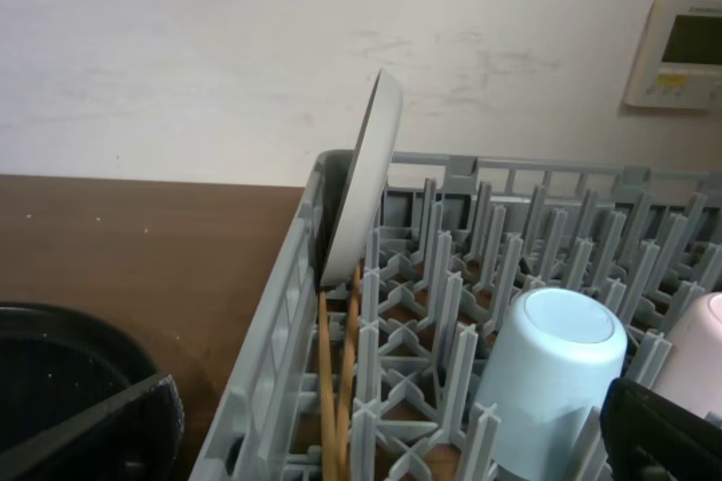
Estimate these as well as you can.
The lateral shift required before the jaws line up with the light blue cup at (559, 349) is 8.1 centimeters right.
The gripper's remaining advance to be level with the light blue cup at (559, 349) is 9.2 centimeters.
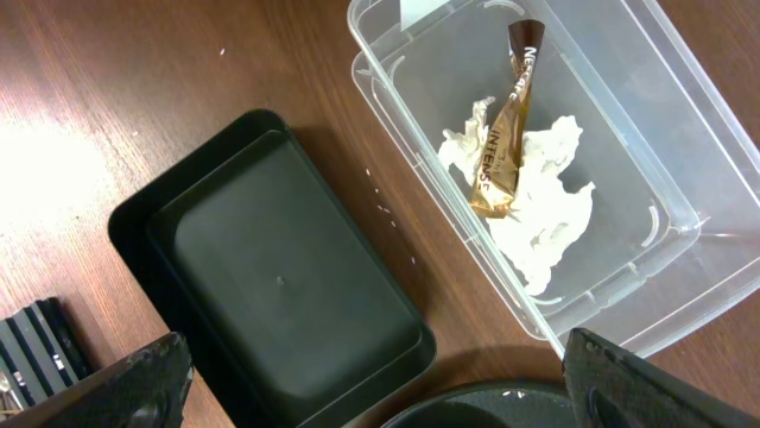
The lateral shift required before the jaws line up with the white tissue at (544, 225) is 14.5 centimeters right.
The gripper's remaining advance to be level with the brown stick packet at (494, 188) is 23.8 centimeters.
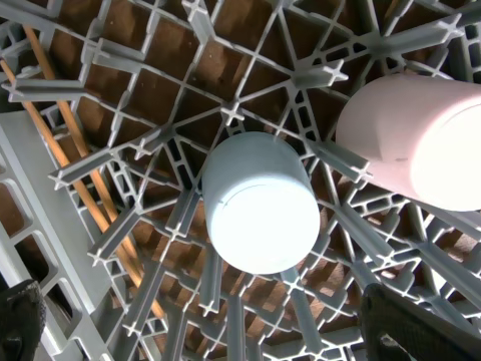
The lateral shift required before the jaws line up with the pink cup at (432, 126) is 10.7 centimeters right.
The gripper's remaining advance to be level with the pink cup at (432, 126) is 7.2 centimeters.
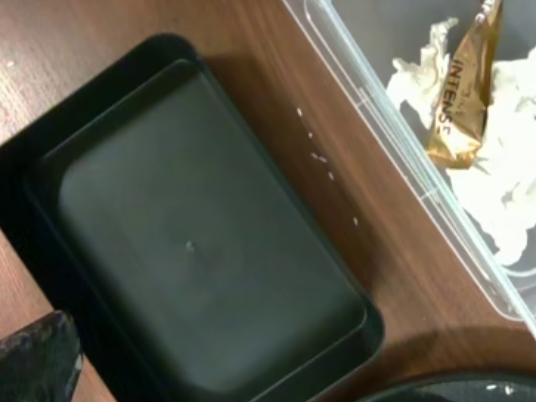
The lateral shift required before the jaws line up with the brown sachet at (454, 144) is 9.6 centimeters right.
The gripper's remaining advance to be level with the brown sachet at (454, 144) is 23.6 centimeters.
